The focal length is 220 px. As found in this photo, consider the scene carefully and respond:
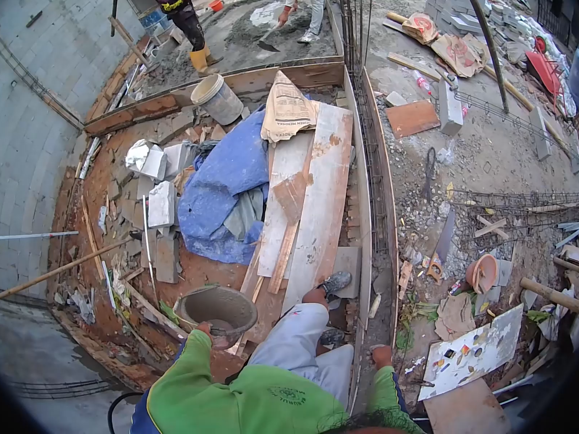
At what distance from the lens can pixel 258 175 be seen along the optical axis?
51.75 inches

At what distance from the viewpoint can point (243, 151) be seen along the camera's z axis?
133.2cm

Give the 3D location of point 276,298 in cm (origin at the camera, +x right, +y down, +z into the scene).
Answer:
(-7.6, 49.3, 126.7)

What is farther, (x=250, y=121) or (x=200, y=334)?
(x=250, y=121)

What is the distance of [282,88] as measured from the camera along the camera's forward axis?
4.398ft

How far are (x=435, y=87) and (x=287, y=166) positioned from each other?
160.0 centimetres

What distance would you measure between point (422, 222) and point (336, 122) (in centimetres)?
90.4

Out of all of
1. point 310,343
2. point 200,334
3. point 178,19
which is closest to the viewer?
point 200,334

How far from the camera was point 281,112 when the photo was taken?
1.314m

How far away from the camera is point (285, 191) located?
4.076ft

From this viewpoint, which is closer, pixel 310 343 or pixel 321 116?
pixel 310 343

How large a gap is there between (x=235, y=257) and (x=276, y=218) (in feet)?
1.379

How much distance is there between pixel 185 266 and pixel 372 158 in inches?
61.13

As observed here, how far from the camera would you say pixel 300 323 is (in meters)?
0.676

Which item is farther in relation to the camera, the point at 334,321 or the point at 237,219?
the point at 237,219

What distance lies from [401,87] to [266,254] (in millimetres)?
1743

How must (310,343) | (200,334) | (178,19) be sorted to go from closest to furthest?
(200,334)
(310,343)
(178,19)

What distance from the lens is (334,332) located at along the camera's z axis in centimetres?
118.5

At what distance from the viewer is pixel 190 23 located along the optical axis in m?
1.330

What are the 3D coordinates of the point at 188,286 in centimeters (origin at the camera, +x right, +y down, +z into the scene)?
(-73.9, 54.1, 148.3)

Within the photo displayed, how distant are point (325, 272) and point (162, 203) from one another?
1146 millimetres

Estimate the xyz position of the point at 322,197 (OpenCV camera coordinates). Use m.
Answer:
(0.197, -0.113, 1.304)

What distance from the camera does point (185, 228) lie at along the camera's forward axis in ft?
4.362
